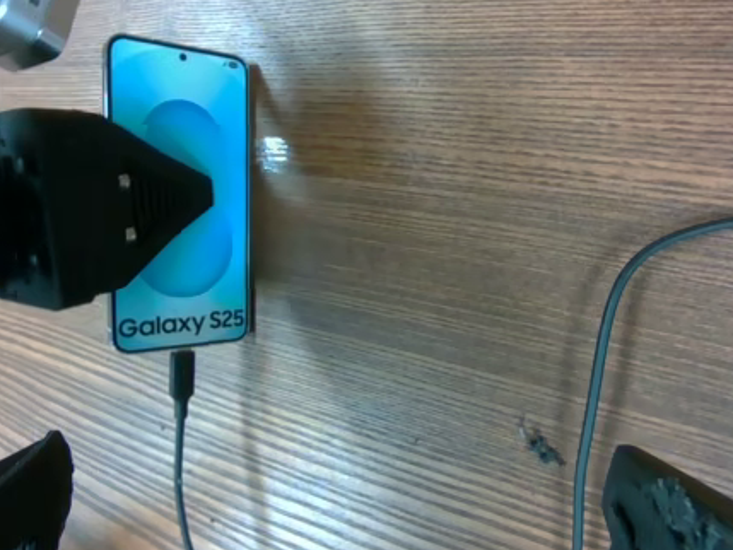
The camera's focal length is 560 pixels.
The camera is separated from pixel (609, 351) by 22.4cm.
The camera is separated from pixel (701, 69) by 20.3cm.
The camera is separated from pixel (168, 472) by 32.7cm.
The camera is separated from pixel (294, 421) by 28.7cm.
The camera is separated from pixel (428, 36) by 24.2cm.
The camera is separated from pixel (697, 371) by 21.2cm.
